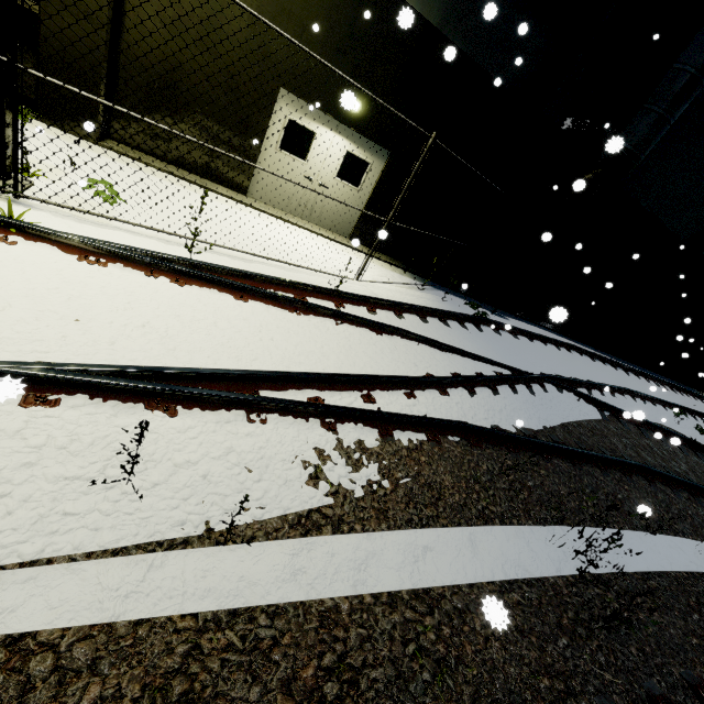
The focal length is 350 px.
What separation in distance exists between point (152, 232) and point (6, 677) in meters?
5.28

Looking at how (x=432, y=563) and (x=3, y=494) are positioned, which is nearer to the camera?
(x=3, y=494)

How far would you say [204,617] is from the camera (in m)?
2.09

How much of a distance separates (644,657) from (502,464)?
1.99m

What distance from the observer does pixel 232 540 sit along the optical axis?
2408 millimetres

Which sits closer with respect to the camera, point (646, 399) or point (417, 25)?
point (417, 25)

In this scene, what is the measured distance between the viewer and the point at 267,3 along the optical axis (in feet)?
22.5

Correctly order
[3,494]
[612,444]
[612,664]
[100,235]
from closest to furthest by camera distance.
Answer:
[3,494], [612,664], [100,235], [612,444]

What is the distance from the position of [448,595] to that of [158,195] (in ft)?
25.0

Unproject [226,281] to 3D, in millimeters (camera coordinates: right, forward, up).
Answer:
(-1638, 4578, 923)

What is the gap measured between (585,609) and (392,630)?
2316mm

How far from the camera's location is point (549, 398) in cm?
720

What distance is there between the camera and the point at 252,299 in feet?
15.8

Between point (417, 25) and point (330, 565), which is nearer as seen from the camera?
point (330, 565)

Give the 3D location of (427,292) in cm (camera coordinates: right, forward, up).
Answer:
(218, 1016, 173)

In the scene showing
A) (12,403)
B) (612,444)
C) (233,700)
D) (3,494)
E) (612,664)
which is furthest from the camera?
(612,444)

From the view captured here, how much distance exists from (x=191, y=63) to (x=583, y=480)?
10470 mm

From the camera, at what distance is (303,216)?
963cm

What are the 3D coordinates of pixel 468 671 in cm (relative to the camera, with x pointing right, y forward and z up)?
(81, 246, -224)

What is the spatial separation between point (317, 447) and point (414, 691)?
183 centimetres

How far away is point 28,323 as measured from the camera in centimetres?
290

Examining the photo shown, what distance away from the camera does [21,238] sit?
3.61 m

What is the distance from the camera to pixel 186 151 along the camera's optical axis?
7.99 meters
